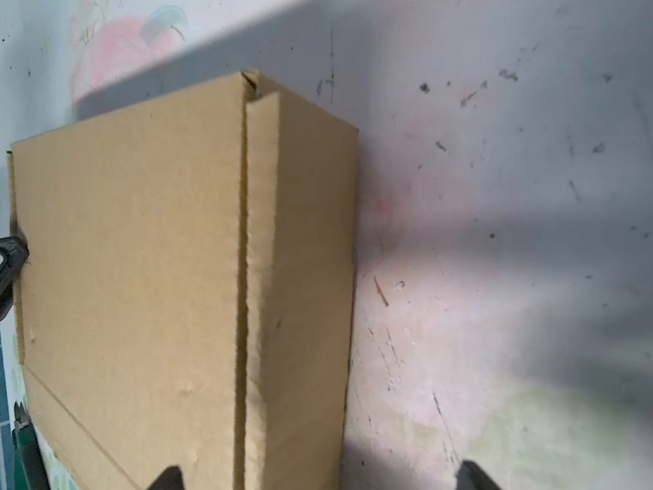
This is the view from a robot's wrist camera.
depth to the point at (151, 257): 15.1 cm.
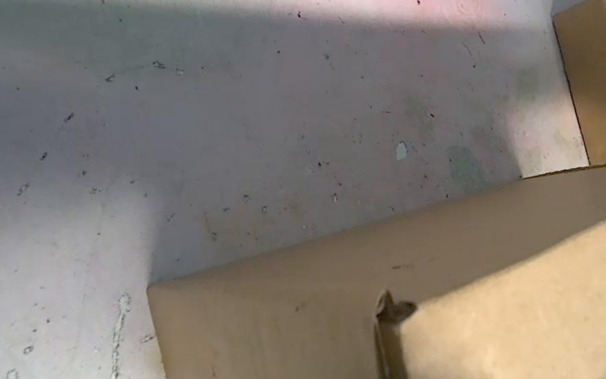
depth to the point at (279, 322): 12.3 cm.
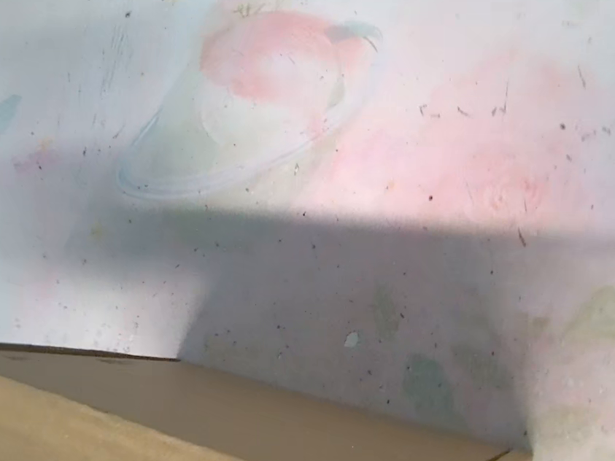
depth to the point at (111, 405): 21.4 cm.
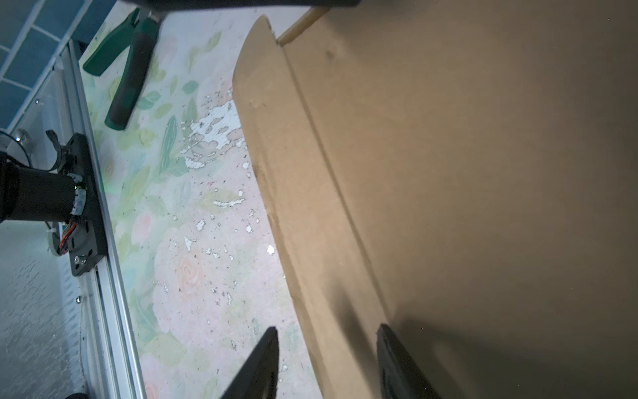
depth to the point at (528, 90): 8.9 cm.
